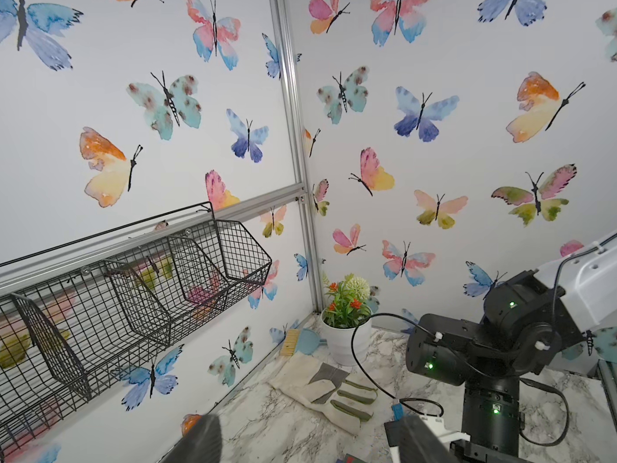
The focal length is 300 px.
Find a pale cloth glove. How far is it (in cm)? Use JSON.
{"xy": [334, 391], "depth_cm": 67.2}
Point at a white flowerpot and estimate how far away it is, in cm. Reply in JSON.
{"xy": [337, 336], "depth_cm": 71.2}
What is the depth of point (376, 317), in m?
0.932
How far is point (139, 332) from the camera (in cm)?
50.8
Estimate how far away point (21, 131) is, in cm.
38.7
